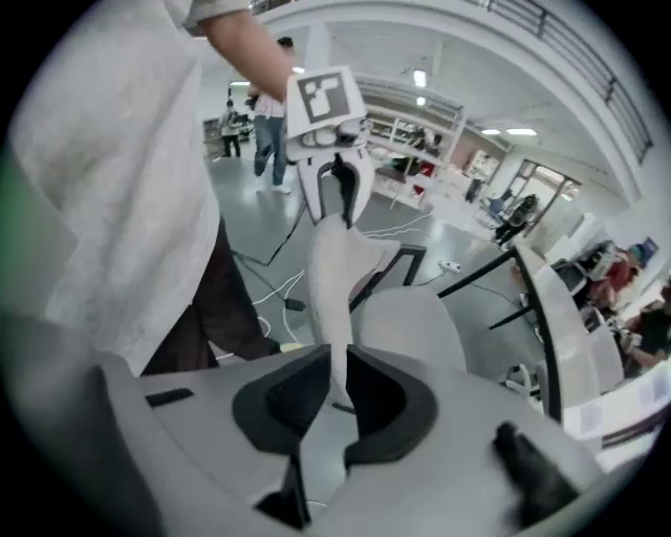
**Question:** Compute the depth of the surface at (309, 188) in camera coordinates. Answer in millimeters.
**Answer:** The depth is 204 millimeters.

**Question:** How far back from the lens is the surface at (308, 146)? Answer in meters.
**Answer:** I'd estimate 0.179 meters.

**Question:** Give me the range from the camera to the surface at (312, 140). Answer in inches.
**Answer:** Estimated at 6.8 inches.

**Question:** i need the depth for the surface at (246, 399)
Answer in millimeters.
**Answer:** Around 43 millimeters.

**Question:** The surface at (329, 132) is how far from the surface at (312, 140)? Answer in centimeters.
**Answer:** Somewhere around 2.4 centimeters.

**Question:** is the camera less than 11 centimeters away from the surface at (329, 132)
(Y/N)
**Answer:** N

